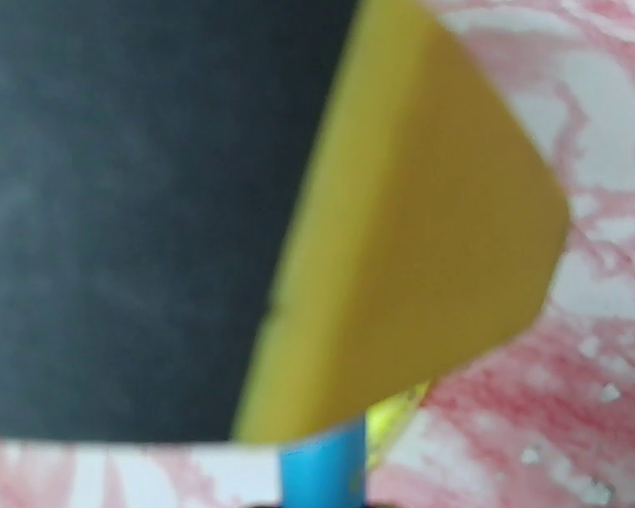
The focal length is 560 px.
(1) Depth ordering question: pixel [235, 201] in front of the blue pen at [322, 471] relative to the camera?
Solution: Yes
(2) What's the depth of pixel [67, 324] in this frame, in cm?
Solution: 3.7cm
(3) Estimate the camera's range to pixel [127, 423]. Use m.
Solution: 0.039m
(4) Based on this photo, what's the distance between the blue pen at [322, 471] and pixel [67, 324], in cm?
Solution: 5.3cm
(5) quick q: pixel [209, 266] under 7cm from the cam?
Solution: Yes
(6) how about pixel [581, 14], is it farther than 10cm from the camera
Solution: Yes
